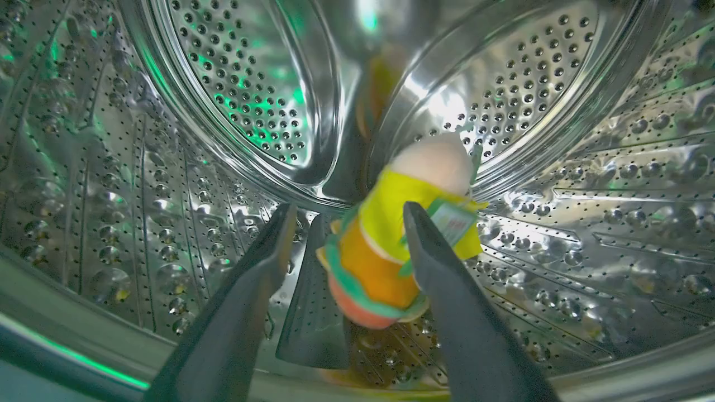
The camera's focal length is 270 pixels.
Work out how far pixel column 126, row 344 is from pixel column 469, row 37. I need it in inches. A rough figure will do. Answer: 15
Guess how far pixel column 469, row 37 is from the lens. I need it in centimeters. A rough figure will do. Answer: 31
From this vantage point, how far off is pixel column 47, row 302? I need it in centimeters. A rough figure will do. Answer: 10
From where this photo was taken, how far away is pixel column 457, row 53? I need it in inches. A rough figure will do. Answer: 12
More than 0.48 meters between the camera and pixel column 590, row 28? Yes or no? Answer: no
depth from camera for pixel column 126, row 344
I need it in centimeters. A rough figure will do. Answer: 12
